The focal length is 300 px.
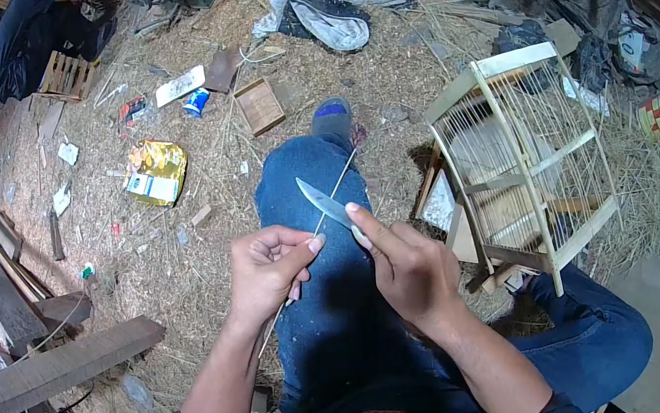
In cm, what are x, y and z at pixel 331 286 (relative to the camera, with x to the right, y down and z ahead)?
(0.2, 9.3, 33.8)

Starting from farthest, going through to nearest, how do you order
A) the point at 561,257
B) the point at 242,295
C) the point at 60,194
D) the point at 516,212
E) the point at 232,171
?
the point at 60,194, the point at 232,171, the point at 516,212, the point at 561,257, the point at 242,295

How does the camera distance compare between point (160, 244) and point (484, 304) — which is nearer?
point (484, 304)

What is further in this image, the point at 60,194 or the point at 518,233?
the point at 60,194

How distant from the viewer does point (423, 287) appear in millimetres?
278

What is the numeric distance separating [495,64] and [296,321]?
44.5cm

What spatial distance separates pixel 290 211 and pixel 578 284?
24.44 inches

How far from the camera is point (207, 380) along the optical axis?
288 millimetres

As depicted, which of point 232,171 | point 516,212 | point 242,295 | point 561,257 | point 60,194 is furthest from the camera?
point 60,194

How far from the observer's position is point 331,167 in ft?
1.109

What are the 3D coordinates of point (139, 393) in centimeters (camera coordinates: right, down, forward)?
(-77.2, 74.4, 84.3)

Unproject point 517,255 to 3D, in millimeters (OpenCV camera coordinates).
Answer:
(315, 74, 422)

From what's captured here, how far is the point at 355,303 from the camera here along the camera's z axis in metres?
0.343

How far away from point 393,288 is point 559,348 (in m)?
0.342

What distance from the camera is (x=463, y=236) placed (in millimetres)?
578

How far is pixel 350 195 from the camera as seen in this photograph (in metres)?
0.343

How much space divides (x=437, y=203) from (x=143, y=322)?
0.968m

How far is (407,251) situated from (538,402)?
262 mm

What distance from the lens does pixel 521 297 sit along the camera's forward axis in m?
0.760

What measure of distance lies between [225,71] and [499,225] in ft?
2.942

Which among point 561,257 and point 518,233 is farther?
point 518,233

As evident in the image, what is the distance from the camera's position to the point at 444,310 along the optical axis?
282mm

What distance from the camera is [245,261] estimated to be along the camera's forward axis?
11.28 inches
